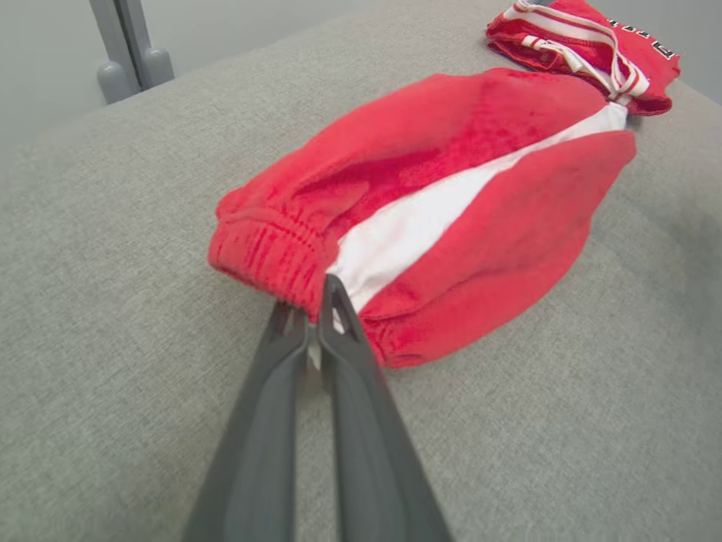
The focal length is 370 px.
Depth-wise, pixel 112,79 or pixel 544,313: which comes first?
pixel 544,313
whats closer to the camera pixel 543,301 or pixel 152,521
pixel 152,521
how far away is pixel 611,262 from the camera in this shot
~25.0 cm
